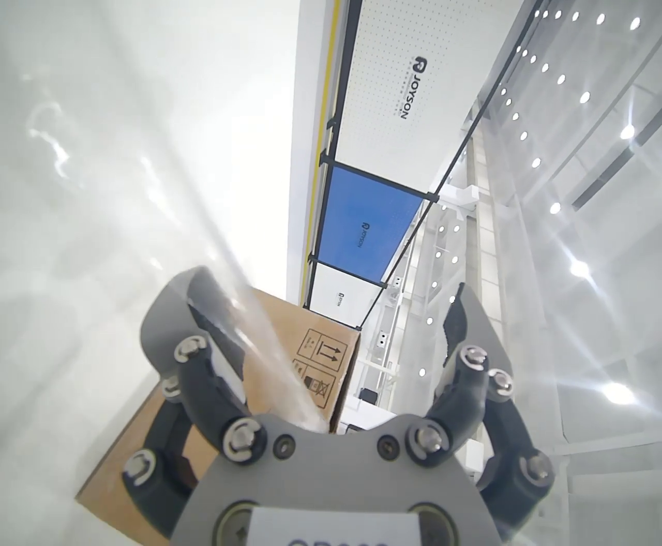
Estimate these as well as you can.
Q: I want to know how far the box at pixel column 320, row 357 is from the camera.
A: 10.5 inches
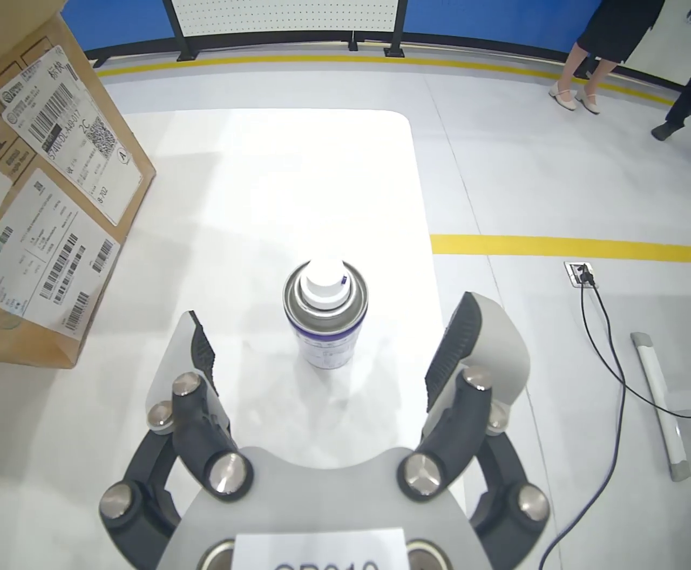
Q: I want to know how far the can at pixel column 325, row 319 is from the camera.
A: 5.0 inches
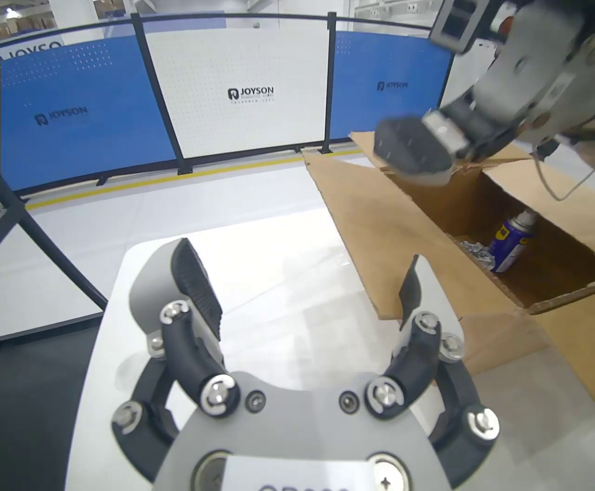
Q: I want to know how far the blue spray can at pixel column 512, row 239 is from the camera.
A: 12.7 inches
